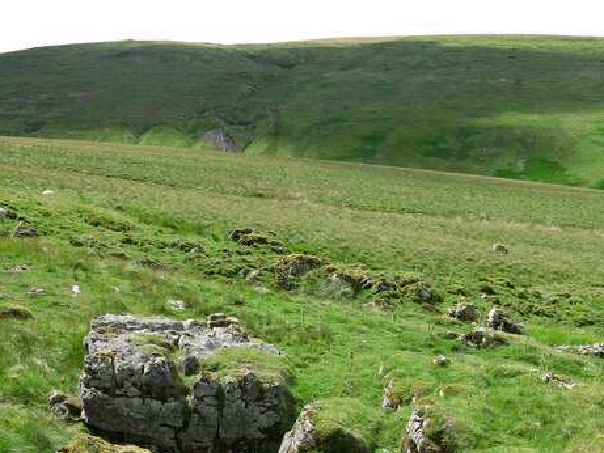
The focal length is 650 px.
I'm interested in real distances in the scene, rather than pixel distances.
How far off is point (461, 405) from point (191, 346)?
6.74 meters

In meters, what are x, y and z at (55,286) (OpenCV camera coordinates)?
(-8.57, 2.15, 22.43)

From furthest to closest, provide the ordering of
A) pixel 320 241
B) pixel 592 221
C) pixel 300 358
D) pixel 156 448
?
1. pixel 592 221
2. pixel 320 241
3. pixel 300 358
4. pixel 156 448

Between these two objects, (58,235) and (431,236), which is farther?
(431,236)

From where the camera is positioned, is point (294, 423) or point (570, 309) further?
point (570, 309)

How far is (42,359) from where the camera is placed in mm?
15987

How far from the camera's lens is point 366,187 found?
78.4 meters

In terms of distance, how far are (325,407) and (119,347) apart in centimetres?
487

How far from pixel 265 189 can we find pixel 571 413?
5612 cm

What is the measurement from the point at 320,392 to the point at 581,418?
579 cm

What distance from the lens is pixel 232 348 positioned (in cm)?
1572

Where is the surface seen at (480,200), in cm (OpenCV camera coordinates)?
(2016, -247, 7570)

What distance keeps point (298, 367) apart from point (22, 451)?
7.38 m

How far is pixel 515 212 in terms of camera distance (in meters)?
68.8

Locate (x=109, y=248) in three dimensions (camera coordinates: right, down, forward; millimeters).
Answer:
(-8992, 1129, 30385)

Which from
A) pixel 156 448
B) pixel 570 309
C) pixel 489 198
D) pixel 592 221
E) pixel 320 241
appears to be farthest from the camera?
pixel 489 198

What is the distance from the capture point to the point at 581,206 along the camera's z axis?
77.9 m

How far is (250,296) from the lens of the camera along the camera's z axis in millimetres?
24814

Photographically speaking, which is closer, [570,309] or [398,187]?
[570,309]

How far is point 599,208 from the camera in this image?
76.7 metres

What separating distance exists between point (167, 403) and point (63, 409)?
2.46 m

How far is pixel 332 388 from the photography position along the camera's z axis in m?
15.6

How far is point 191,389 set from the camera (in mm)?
13923
